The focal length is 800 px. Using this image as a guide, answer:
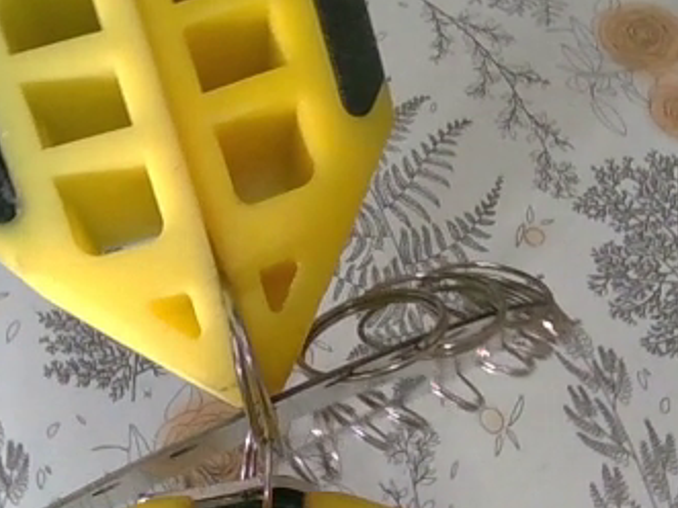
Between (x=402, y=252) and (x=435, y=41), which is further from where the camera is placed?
(x=435, y=41)

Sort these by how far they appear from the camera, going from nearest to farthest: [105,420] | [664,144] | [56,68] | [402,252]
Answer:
1. [56,68]
2. [105,420]
3. [402,252]
4. [664,144]

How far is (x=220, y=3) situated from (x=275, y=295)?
35 mm

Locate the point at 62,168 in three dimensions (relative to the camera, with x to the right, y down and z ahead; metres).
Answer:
(-0.031, -0.010, 0.087)

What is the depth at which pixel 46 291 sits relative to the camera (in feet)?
0.29

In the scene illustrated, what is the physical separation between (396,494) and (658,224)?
14.4cm

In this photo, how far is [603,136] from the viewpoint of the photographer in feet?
1.09

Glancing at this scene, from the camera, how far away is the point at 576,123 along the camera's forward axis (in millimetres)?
334

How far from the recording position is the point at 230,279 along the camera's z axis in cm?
9.3

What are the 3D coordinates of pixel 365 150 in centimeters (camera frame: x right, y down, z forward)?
(0.3, -1.2, 9.7)

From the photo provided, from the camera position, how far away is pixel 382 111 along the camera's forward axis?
9.7 cm

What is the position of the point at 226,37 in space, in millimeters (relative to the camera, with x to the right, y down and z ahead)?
(-13, -25, 92)

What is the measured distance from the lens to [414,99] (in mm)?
334

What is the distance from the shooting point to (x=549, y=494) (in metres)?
0.26

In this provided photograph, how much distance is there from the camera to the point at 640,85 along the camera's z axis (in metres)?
0.34

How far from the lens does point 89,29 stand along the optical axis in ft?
0.31

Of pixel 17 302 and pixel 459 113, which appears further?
pixel 459 113

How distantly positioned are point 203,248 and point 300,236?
12 millimetres

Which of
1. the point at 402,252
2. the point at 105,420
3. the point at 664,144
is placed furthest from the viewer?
the point at 664,144

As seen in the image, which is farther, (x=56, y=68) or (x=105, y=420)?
(x=105, y=420)

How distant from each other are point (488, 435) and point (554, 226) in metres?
0.09

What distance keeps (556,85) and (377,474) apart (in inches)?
7.09
